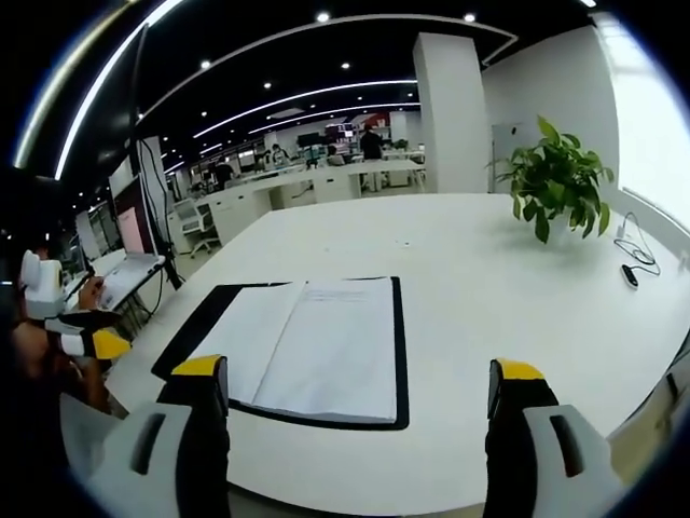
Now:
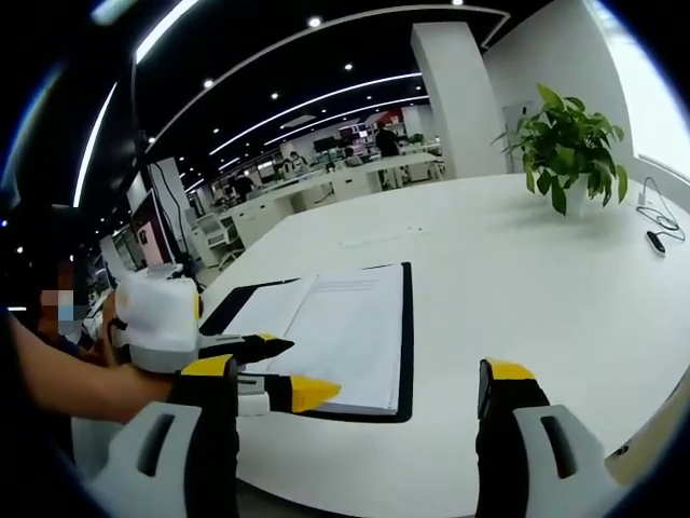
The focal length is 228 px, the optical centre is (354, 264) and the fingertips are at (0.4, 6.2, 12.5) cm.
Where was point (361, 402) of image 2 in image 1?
[359, 412]
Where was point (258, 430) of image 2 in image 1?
[252, 436]
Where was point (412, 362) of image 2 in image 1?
[406, 374]
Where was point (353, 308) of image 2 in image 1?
[345, 319]
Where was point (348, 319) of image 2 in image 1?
[341, 331]
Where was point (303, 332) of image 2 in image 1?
[295, 341]
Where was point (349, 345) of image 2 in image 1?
[344, 357]
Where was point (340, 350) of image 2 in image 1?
[335, 361]
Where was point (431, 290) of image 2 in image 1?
[420, 307]
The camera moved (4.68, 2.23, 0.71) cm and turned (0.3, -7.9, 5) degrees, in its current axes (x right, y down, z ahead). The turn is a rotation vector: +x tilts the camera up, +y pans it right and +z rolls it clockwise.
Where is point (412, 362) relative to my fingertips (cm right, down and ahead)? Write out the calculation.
Same point in image 1: (406, 374)
Lens distortion: small
With the camera's turn undone = (406, 374) rotated by (-0.3, 7.9, -5) degrees = (451, 374)
Parallax in x = 451 - 412 = 39 px
Pixels from centre = 451 - 354 = 97 px
Depth = (focal length · move right - pixels from centre · move ahead) / parallax = (228 · 4.68 - 97 · 0.71) / 39 = (1067.04 - 68.87) / 39 = 998.17 / 39 = 25.6 cm
Right of the camera ≈ 7.2 cm
Down from the camera ≈ 12.0 cm
Offset = (right, down, depth) - fingertips = (7.2, 12.0, 25.6) - (0.4, 6.2, 12.5) = (6.8, 5.8, 13.1) cm
Between the fingers? no
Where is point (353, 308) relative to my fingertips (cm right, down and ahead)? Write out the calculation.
Same point in image 1: (345, 319)
Lens distortion: small
With the camera's turn undone = (345, 319) rotated by (-0.3, 7.9, -5) degrees = (381, 320)
Parallax in x = 381 - 353 = 28 px
Pixels from centre = 381 - 354 = 27 px
Depth = (focal length · move right - pixels from centre · move ahead) / parallax = (228 · 4.68 - 27 · 0.71) / 28 = (1067.04 - 19.17) / 28 = 1047.87 / 28 = 37.4 cm
Right of the camera = (x - centre x) · depth / focal length = (353 - 354) · 37.4 / 228 = -0.2 cm
Down from the camera = (y - centre y) · depth / focal length = (308 - 264) · 37.4 / 228 = 7.2 cm
Offset = (right, down, depth) - fingertips = (-0.2, 7.2, 37.4) - (0.4, 6.2, 12.5) = (-0.6, 1.0, 24.9) cm
Between the fingers? no
